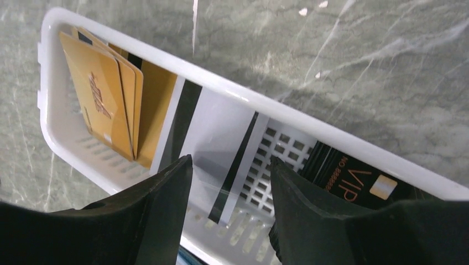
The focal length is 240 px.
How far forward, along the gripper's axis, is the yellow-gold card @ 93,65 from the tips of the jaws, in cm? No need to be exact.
5 centimeters forward.
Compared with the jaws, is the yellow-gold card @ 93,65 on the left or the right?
Should be left.
